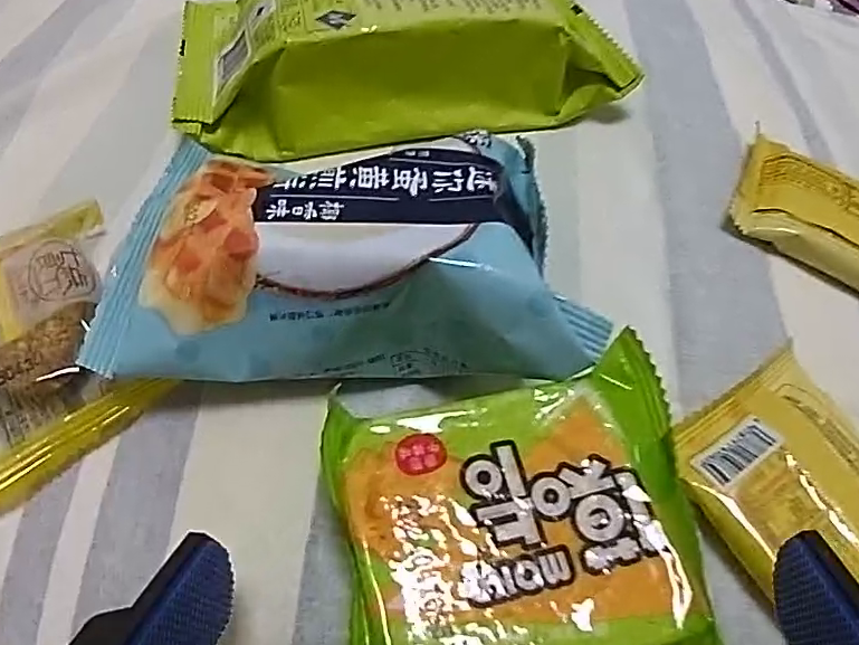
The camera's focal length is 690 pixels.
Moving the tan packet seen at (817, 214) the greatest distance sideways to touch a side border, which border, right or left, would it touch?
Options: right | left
left
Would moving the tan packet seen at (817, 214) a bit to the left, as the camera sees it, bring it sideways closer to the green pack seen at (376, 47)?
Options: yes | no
yes
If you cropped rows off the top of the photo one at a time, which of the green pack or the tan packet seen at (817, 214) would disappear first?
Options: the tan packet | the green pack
the green pack
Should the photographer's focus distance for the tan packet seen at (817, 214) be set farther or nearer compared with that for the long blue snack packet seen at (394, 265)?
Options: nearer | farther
farther
